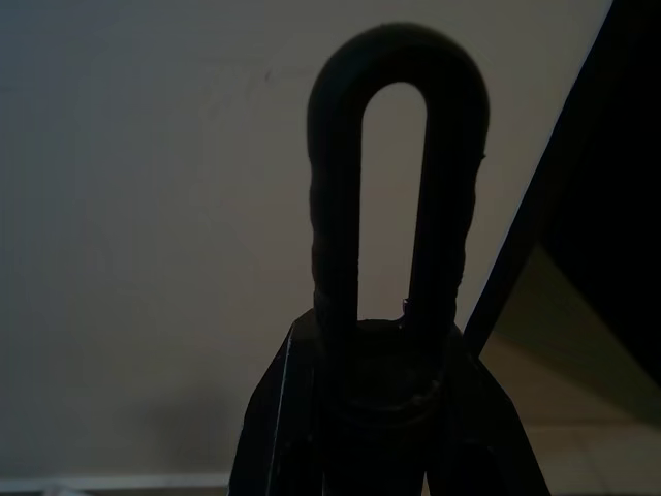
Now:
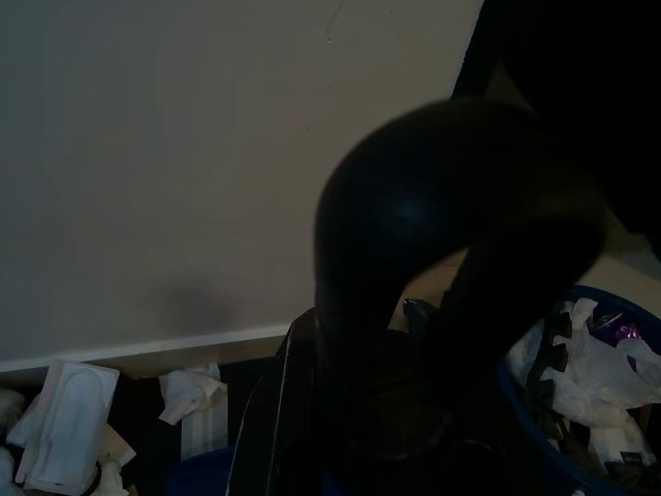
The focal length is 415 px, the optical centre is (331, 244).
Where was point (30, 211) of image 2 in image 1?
[61, 342]
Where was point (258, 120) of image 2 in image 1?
[303, 279]
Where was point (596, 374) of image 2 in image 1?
out of view
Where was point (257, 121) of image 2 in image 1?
[302, 280]
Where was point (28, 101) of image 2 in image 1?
[90, 245]
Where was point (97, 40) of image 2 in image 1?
[167, 200]
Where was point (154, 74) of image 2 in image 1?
[212, 232]
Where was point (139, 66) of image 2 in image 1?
[200, 224]
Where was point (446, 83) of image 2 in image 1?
[494, 261]
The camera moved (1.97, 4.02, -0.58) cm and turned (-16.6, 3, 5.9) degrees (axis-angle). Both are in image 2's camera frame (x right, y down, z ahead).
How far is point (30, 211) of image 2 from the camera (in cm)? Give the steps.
Match in image 1: (61, 342)
Lens distortion: small
With the camera's turn undone = (61, 342) rotated by (16.6, -3, -5.9) degrees = (45, 250)
Parallax in y = 250 - 211 = 39 px
Pixels from centre = 250 - 244 = 6 px
Depth = (focal length * move down - pixels from centre * move ahead) / parallax = (415 * 4.02 - 6 * (-0.58)) / 39 = (1668.3 - (-3.48)) / 39 = 1671.78 / 39 = 42.9 cm
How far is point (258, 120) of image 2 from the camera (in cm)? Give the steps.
Match in image 1: (303, 279)
Lens distortion: small
With the camera's turn undone = (303, 279) rotated by (16.6, -3, -5.9) degrees = (278, 161)
Parallax in y = 161 - 120 = 41 px
Pixels from centre = 161 - 244 = -83 px
Depth = (focal length * move down - pixels from centre * move ahead) / parallax = (415 * 4.02 - (-83) * (-0.58)) / 41 = (1668.3 - 48.14) / 41 = 1620.16 / 41 = 39.5 cm
